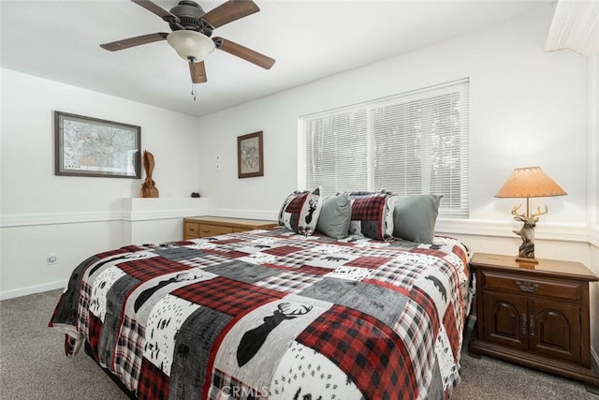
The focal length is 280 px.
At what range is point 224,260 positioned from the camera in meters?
1.55

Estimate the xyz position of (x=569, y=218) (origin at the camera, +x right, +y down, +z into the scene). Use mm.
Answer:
(1932, 134, 1984)

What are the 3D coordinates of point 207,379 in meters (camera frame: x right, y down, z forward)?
(-0.27, 0.52, 0.80)

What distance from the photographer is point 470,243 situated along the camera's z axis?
2387mm

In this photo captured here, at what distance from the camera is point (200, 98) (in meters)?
4.00

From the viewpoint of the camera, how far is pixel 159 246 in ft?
6.24

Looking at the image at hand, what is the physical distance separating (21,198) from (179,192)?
6.25 ft

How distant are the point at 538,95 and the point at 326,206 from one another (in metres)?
1.84

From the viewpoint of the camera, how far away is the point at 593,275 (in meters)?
1.59

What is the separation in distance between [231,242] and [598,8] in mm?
2576

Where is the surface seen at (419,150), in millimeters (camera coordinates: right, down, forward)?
(1171, -483, 2701)

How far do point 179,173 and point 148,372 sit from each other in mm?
4119

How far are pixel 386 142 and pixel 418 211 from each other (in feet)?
3.38

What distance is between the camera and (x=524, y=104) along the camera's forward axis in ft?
7.08

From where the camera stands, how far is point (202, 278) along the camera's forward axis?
121cm

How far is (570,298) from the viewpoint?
162cm

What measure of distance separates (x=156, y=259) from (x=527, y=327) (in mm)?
2285

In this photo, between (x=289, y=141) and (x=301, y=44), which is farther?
(x=289, y=141)

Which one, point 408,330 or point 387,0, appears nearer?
point 408,330

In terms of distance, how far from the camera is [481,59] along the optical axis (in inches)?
92.6

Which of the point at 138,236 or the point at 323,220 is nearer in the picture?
the point at 323,220

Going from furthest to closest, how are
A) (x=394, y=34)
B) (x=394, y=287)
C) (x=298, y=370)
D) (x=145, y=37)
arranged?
(x=394, y=34) > (x=145, y=37) > (x=394, y=287) > (x=298, y=370)

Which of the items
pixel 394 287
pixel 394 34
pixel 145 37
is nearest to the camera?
pixel 394 287
